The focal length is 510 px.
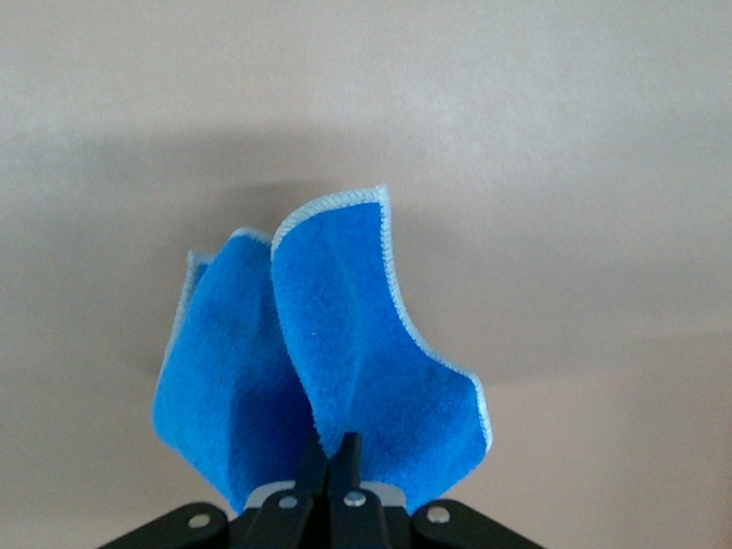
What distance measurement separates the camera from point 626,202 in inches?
12.85

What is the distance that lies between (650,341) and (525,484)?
0.142 metres

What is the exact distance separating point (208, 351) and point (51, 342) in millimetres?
249

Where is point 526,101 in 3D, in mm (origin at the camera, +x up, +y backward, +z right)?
(107, -308, 99)

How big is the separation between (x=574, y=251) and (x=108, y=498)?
383mm

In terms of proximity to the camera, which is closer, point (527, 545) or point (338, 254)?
point (527, 545)

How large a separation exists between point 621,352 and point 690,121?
0.159 m

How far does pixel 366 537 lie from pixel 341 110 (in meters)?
0.259

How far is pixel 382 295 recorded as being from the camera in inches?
6.29

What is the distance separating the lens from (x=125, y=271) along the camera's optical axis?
333mm

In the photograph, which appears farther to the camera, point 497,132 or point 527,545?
point 497,132

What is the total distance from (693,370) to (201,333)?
355 mm

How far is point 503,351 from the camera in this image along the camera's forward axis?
352mm

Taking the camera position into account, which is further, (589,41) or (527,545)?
(589,41)

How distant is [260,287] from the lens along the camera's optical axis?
0.536 feet

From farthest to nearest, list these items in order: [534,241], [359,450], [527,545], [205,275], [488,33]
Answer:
[534,241] > [488,33] > [205,275] > [359,450] > [527,545]

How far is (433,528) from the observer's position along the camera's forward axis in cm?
10.4

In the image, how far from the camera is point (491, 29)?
0.297m

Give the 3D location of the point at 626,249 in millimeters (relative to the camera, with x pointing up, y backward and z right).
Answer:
(17, -335, 174)

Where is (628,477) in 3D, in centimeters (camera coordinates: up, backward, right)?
(-15.6, -38.4, 20.1)

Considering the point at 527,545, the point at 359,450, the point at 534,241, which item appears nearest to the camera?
the point at 527,545

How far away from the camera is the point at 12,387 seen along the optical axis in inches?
13.90

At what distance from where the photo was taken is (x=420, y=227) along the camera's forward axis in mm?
328
